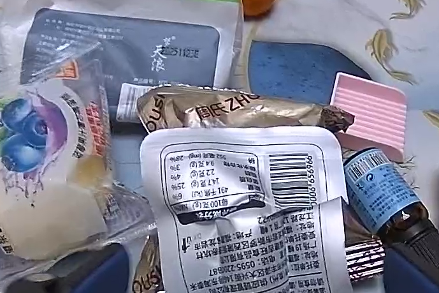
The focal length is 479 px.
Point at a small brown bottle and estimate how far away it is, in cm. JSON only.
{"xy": [389, 203], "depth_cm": 18.6}
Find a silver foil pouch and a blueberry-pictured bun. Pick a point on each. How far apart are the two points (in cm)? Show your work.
Silver foil pouch: pixel (261, 241), depth ≈ 14.5 cm
Blueberry-pictured bun: pixel (38, 171), depth ≈ 15.5 cm
Difference in the image plane ≈ 8.0 cm
Depth difference = 15.5 - 14.5 = 1.0 cm
Straight-line distance = √(difference in the image plane² + depth difference²) = √(8.0² + 1.0²) = 8.1 cm
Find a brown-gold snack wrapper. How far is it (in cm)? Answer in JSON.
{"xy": [236, 108], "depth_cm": 18.8}
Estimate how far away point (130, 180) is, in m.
0.21
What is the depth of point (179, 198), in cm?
14.9
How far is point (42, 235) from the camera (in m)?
0.15
